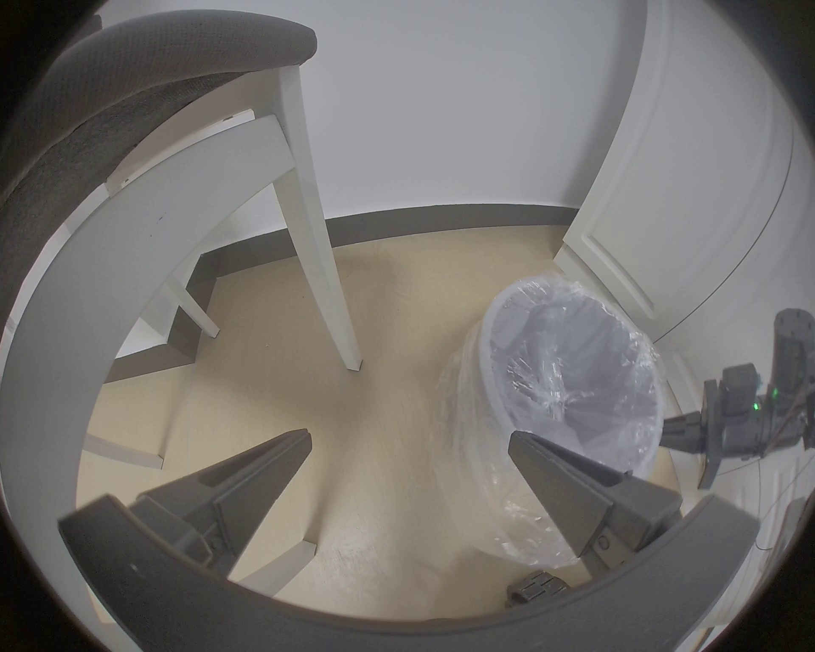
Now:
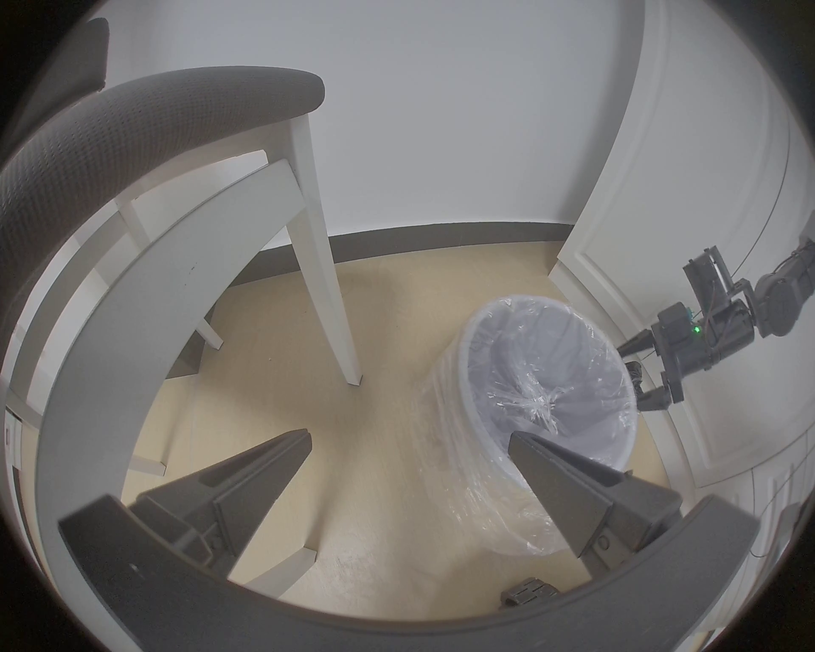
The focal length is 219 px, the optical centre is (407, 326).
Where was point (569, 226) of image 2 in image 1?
[574, 210]
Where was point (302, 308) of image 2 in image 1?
[299, 293]
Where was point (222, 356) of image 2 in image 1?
[218, 345]
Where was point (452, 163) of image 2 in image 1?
[454, 142]
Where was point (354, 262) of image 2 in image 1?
[353, 245]
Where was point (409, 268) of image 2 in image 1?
[410, 250]
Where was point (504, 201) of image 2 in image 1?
[507, 182]
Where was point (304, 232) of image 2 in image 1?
[294, 196]
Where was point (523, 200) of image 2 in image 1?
[527, 182]
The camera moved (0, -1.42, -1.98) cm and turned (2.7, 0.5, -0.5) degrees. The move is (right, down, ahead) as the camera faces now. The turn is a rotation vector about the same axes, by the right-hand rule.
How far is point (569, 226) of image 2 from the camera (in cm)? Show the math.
In image 1: (574, 210)
Lens distortion: too large to triangulate
Depth: about 78.5 cm
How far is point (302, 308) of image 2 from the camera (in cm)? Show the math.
In image 1: (299, 293)
Lens distortion: small
Without the rotation = (299, 293) rotated by (-2.7, -0.5, 0.5) degrees = (298, 302)
Disparity in y = 302 - 308 = -6 px, too small to triangulate
Depth: about 52.7 cm
